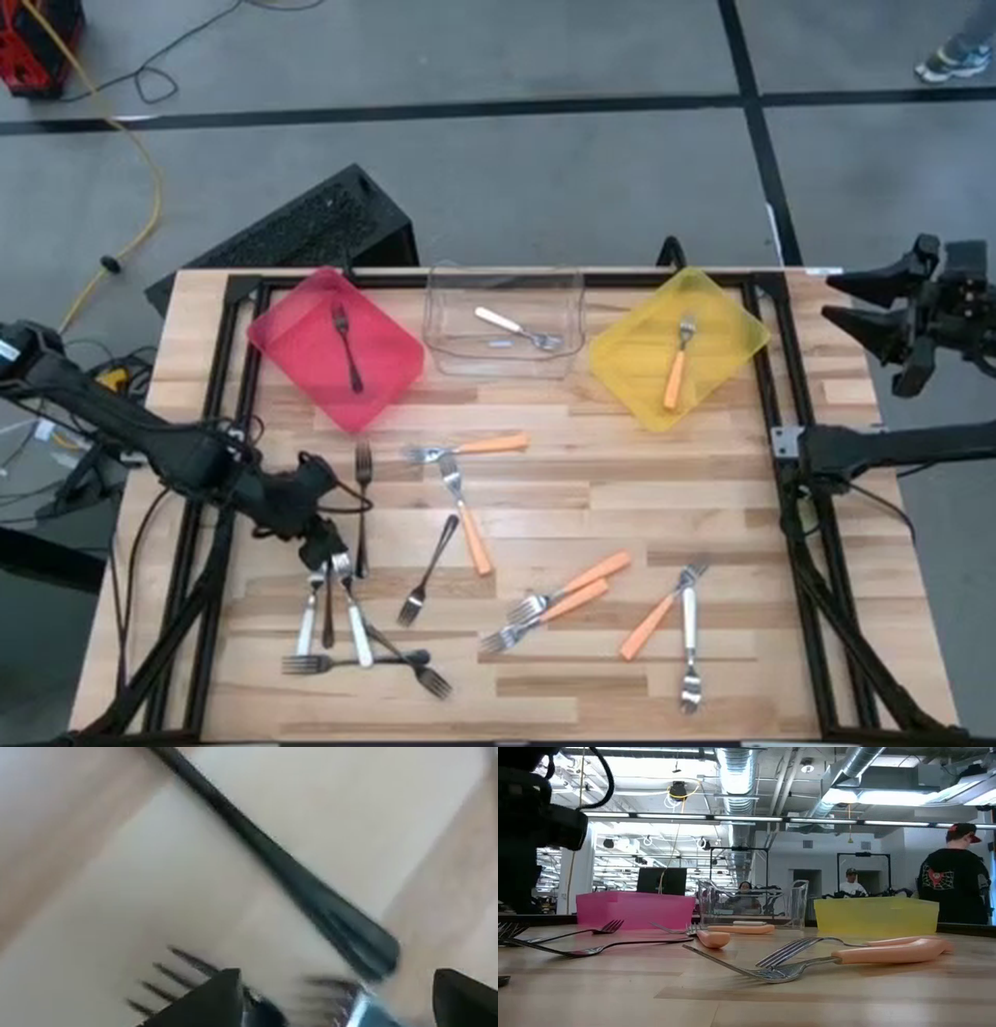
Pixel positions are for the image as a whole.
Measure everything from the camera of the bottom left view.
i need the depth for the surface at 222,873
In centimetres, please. 13.6 centimetres
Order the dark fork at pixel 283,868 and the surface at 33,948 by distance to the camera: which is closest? the surface at 33,948
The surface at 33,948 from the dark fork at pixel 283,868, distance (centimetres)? 7.3 centimetres
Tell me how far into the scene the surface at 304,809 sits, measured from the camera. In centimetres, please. 14.6 centimetres
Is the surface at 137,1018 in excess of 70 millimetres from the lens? yes
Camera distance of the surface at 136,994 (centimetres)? 12.7 centimetres
